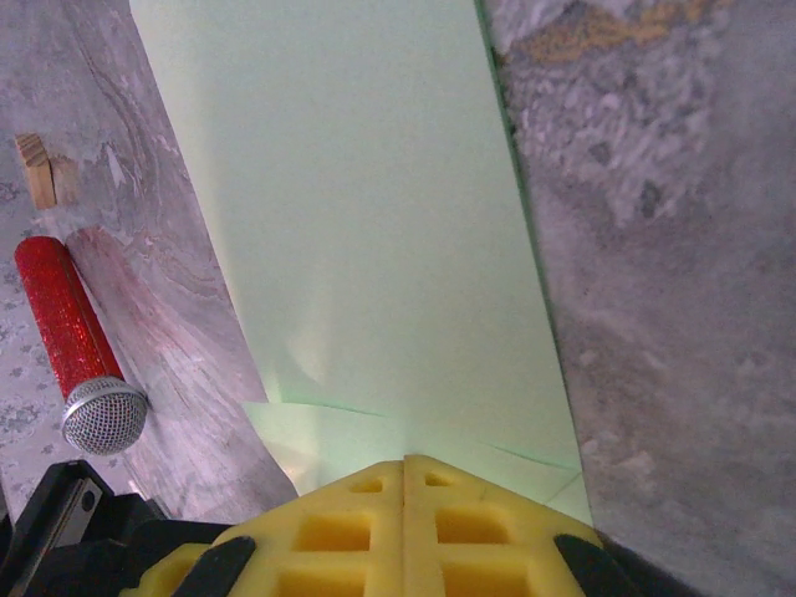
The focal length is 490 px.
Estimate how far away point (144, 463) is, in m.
0.499
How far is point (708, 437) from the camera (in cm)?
4.9
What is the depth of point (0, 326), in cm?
61.9
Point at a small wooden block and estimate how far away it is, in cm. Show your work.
Pixel: (29, 143)
Edge pixels: (27, 133), (48, 208)
Apparent size = sqrt((48 - 27)^2 + (208 - 133)^2) = 78 px
True size: about 6.1 cm
Depth = focal length * true size / apparent size = 490 * 6.1 / 78 = 38.3 cm
